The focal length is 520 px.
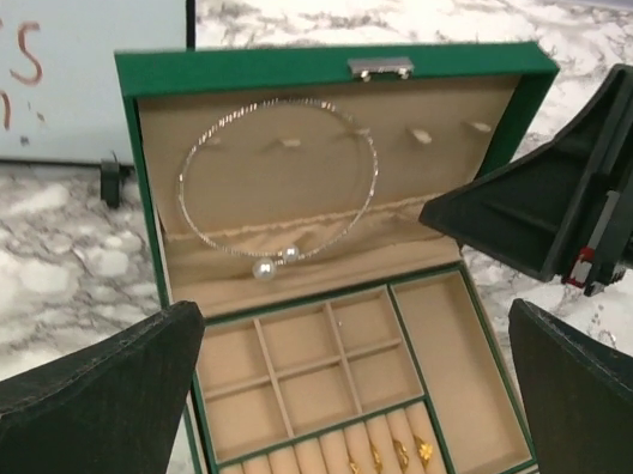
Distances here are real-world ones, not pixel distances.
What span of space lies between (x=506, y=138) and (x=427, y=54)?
96 mm

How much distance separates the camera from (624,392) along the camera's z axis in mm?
77

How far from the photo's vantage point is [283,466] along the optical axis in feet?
1.046

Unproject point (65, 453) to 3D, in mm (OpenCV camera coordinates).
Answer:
(-40, 35, 88)

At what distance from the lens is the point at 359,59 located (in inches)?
9.75

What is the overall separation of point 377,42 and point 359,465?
0.437 metres

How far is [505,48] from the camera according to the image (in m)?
0.283

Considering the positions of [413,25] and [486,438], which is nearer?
[486,438]

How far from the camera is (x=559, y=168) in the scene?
0.233 meters

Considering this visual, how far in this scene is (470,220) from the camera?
260 mm

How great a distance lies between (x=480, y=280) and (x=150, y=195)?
311mm

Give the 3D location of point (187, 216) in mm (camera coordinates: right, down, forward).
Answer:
(-70, -11, 296)

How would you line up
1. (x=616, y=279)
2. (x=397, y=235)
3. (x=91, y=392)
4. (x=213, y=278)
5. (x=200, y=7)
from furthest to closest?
1. (x=200, y=7)
2. (x=397, y=235)
3. (x=213, y=278)
4. (x=616, y=279)
5. (x=91, y=392)

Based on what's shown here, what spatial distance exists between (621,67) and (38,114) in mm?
371

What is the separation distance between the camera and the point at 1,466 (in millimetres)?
74

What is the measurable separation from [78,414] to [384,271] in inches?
12.08

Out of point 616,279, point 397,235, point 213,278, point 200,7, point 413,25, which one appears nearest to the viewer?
point 616,279

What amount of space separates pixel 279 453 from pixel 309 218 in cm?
14.8

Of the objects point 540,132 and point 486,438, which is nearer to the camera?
point 486,438

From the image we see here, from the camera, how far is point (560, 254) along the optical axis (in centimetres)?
22.2

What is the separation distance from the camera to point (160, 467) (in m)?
0.123

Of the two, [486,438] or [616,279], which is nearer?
[616,279]

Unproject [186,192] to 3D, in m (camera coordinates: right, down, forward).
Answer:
(-0.068, -0.024, 0.285)
